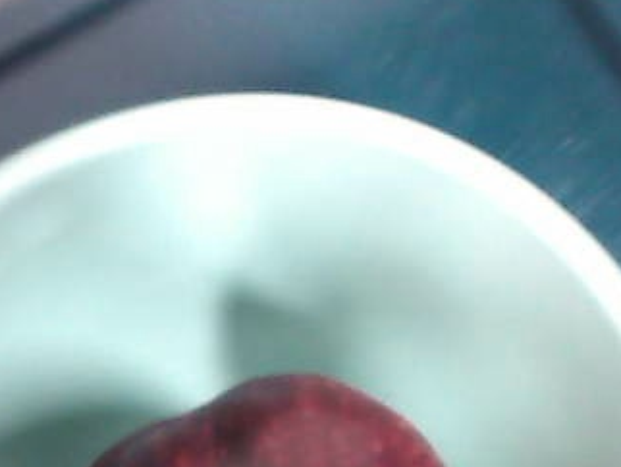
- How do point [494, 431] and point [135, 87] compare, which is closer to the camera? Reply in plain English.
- Should be point [494, 431].
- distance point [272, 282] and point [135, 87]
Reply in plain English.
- Straight line: 5.1 cm.
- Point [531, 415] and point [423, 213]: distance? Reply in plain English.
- Approximately 3.8 cm.
